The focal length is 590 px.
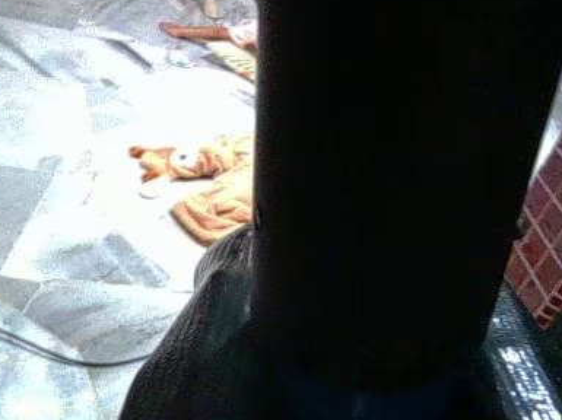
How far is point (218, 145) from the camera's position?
137.9 centimetres

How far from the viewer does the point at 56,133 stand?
133.1 centimetres

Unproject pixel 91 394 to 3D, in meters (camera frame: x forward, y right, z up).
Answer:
(0.900, -0.288, -0.281)

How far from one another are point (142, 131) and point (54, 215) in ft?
1.137

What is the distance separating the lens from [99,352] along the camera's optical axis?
3.126ft

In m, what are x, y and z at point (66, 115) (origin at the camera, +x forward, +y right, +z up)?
(1.385, -0.499, 0.220)

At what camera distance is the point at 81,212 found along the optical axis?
3.827ft

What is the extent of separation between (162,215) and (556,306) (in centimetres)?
76.4

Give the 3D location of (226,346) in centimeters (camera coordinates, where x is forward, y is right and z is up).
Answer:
(6.0, -0.5, -1.4)

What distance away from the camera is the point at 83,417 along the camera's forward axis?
0.872 meters

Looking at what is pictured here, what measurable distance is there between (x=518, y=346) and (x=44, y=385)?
948 mm

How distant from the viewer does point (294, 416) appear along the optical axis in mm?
62

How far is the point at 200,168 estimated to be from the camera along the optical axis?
129.8 centimetres

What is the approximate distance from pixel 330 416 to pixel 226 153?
1289mm

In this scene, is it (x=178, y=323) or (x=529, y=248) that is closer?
(x=178, y=323)

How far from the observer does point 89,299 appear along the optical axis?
1019mm

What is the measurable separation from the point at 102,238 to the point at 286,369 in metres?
1.122

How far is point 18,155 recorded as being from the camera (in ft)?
4.091
